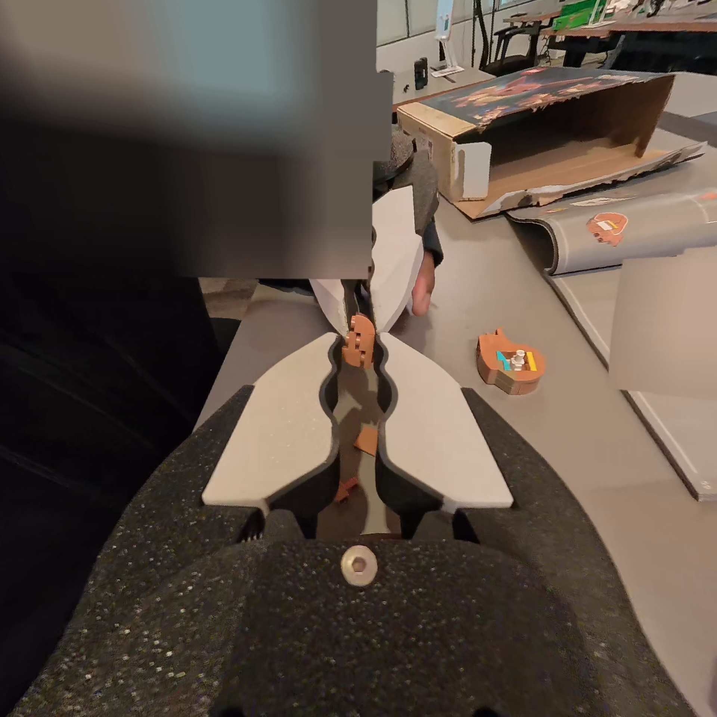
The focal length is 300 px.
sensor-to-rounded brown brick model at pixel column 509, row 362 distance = 20.4 centimetres
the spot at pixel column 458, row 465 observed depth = 7.1 centimetres
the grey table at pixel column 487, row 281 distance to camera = 28.5 centimetres
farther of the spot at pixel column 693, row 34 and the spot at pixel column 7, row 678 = the spot at pixel column 693, row 34
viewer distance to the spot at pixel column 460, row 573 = 4.9 centimetres
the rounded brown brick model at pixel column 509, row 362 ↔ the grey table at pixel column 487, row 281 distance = 11.2 centimetres
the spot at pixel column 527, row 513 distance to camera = 6.2 centimetres
